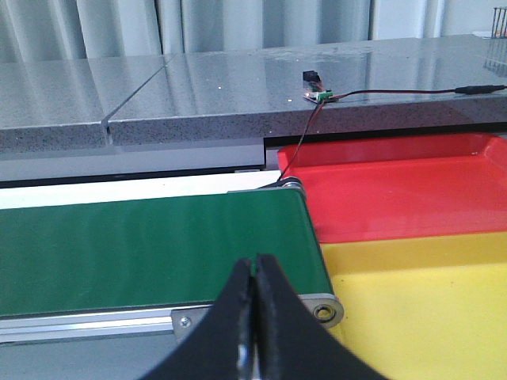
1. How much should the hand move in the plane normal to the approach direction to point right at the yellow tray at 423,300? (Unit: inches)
Right 5.7 in / down 5.8 in.
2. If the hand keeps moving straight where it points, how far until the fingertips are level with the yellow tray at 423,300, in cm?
Approximately 18.7 cm.
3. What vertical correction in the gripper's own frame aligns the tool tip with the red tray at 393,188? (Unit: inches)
Down 4.8 in.
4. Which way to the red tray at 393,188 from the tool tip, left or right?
Right.
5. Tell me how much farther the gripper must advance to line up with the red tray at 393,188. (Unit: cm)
Approximately 39.1 cm.
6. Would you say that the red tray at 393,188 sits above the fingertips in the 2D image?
Yes.
